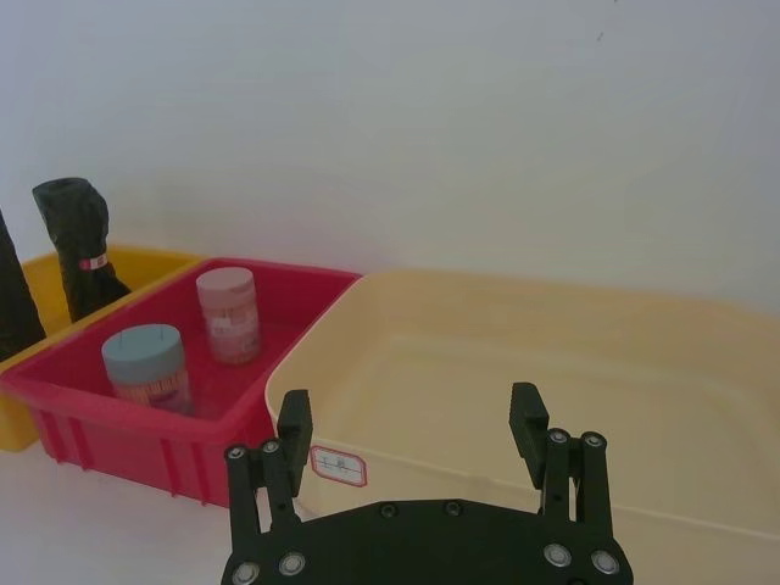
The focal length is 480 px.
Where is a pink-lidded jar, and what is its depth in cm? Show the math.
Position in the image: (226, 289)
Opposite edges: (222, 269), (238, 364)
Span in pixels = √((238 − 222)² + (364 − 269)²) = 96 px
True span ≈ 8.9 cm
Depth = focal length × true span / span in pixels = 480 × 8.9 / 96 = 44.5 cm
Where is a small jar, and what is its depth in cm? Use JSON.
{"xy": [144, 354], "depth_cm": 31.3}
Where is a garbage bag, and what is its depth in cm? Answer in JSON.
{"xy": [74, 210], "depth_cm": 41.6}
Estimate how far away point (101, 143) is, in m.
0.514
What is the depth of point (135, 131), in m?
0.497
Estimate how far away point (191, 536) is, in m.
0.283
